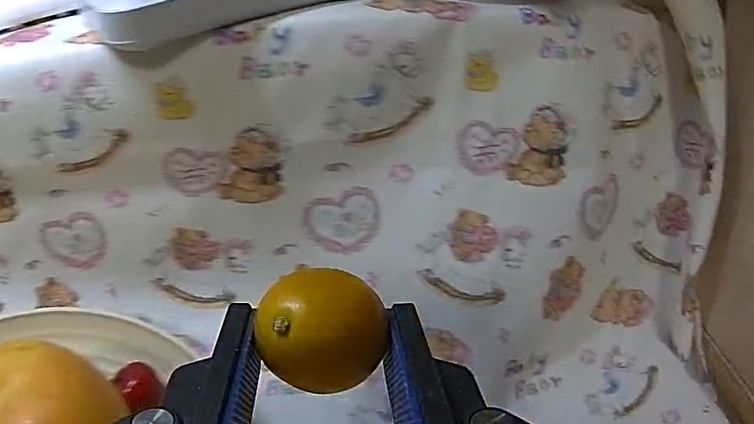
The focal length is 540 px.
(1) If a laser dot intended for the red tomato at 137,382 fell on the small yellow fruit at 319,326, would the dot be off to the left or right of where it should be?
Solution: right
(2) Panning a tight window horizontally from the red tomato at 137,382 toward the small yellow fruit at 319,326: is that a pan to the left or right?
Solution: right
